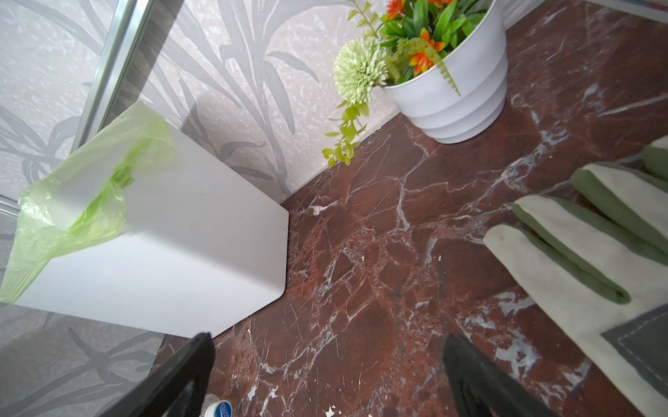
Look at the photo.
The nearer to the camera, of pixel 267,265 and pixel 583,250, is pixel 583,250.
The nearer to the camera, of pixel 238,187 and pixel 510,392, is pixel 510,392.
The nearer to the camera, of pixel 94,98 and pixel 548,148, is pixel 548,148.
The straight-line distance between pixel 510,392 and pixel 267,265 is 37.5 cm.
